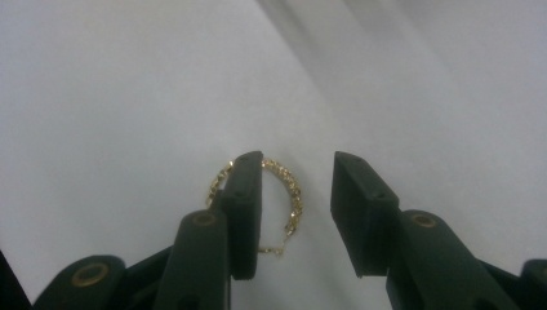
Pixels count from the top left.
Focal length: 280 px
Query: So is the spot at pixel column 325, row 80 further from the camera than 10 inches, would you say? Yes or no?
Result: no
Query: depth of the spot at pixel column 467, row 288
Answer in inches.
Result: 2.0
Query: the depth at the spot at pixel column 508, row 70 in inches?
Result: 5.7
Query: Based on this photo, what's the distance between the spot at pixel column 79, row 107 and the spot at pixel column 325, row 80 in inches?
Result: 4.7
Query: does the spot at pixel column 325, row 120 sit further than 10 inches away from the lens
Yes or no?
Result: no
